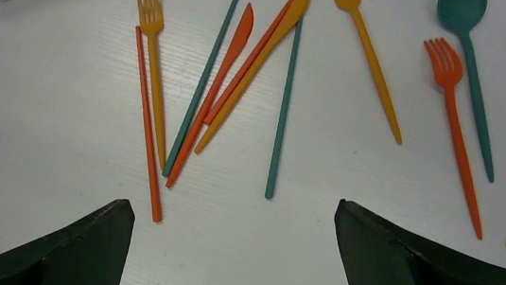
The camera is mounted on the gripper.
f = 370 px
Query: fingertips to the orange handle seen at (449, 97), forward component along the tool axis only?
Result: 0.17 m.
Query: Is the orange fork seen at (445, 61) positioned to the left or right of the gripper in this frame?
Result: Right.
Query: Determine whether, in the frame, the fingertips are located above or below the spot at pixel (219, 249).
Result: Above.
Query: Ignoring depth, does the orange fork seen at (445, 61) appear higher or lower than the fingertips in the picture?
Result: Higher.
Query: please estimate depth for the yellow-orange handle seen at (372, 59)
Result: 0.33 m.
